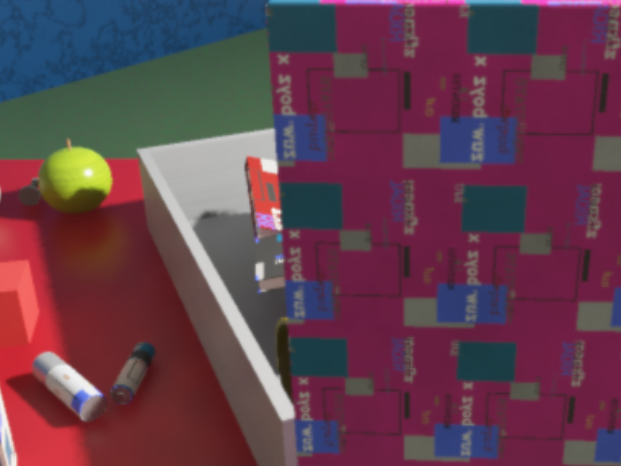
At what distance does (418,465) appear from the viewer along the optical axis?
34.9 cm

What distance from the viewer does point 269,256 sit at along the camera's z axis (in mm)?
578

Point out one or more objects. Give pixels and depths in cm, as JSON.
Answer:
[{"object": "battery", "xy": [69, 386], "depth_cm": 56.3}, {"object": "box", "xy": [577, 276], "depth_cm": 30.2}]

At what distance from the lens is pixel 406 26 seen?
0.27 m

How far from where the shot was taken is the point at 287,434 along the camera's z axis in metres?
0.43

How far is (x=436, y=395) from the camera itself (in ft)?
1.09

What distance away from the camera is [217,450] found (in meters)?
0.53

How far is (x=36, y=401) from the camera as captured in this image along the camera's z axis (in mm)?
581

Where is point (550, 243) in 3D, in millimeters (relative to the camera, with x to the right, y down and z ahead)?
(83, 4, 298)

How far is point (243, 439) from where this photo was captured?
534 millimetres
